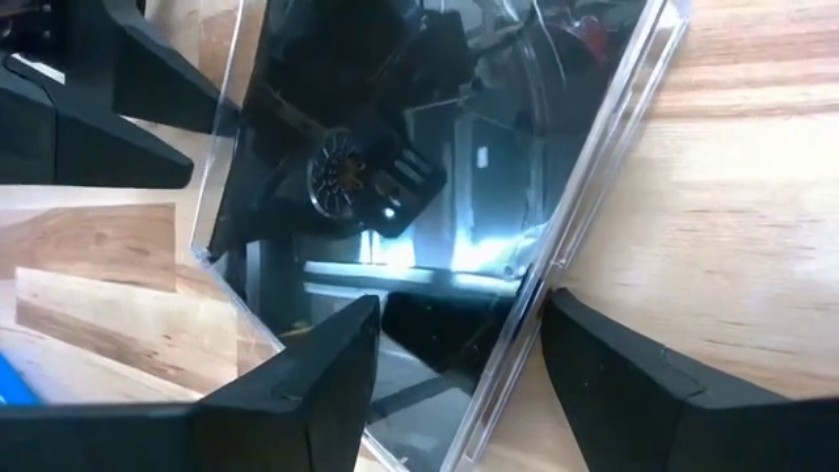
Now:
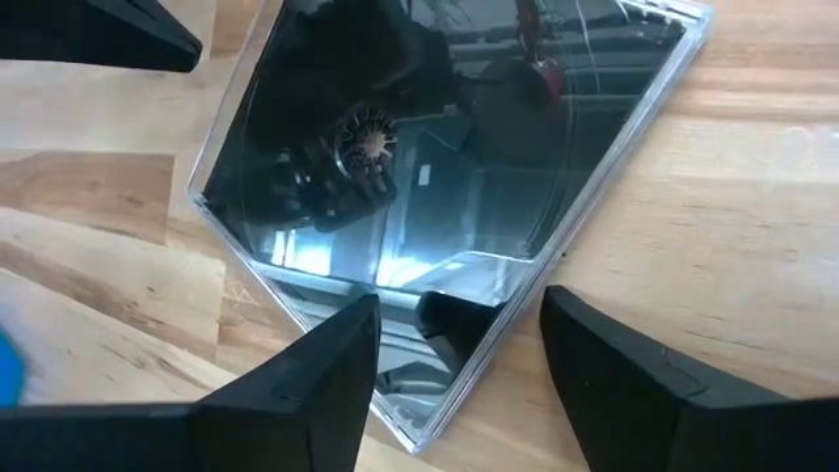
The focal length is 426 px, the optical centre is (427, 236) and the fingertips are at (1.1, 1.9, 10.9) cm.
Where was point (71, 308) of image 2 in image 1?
[93, 362]
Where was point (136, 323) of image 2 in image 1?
[157, 371]
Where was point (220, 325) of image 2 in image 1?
[239, 368]
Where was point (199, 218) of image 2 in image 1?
[202, 270]
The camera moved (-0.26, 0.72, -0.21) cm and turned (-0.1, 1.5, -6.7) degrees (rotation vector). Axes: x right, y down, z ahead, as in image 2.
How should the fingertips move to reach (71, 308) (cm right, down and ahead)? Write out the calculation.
In image 1: (93, 362)
Lens distortion: small
Without the rotation = (93, 362) rotated by (0.1, -1.5, 6.7) degrees = (62, 323)
Parallax in y = 323 - 308 = 15 px
Pixels from centre = 323 - 236 = 87 px
Depth = (focal length * move down - pixels from centre * move ahead) / parallax = (426 * 0.72 - 87 * (-0.21)) / 15 = (306.72 - (-18.27)) / 15 = 324.99 / 15 = 21.7 cm
Right of the camera ≈ -18.5 cm
Down from the camera ≈ 3.8 cm
From the fingertips = (right, down, depth) - fingertips = (-18.5, 3.8, 21.7) - (1.1, 1.9, 10.9) = (-19.6, 1.9, 10.8) cm
Would closing now pinch that exact spot? no
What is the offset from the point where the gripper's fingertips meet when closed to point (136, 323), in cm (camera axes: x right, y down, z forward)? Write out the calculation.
In image 1: (157, 371)
Lens distortion: small, but the parallax is too slight for a reliable depth
Depth ≈ 19.0 cm
Right of the camera ≈ -13.2 cm
Down from the camera ≈ 3.9 cm
From the fingertips = (right, down, depth) - fingertips = (-13.2, 3.9, 19.0) - (1.1, 1.9, 10.9) = (-14.3, 2.0, 8.1) cm
Would closing now pinch that exact spot? no
